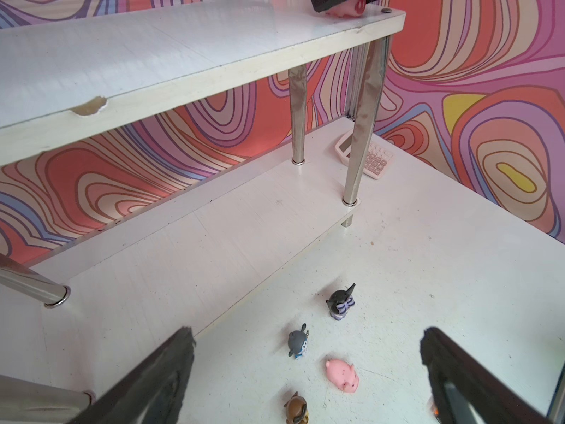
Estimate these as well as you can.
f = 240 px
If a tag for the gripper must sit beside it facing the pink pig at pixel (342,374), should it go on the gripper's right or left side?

right

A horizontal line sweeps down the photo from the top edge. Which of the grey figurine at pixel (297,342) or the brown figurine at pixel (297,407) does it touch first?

the grey figurine

